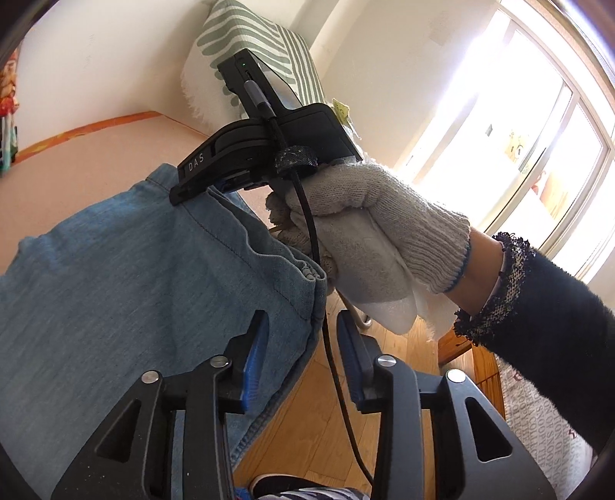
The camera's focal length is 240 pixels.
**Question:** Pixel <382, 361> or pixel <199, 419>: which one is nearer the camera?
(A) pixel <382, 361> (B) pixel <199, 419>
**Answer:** B

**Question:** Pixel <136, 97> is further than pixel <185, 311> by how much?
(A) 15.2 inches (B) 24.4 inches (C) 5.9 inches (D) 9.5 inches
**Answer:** D

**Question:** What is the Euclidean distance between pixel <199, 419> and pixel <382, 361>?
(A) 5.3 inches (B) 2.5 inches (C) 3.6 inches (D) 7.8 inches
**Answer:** B

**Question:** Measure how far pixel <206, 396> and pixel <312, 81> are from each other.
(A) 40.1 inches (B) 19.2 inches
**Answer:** A

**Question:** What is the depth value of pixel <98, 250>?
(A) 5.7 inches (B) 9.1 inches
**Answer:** A

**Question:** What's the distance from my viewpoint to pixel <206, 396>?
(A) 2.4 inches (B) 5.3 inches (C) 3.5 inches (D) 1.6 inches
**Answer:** A

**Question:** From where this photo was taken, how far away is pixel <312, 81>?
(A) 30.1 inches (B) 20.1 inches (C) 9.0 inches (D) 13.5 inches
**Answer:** A

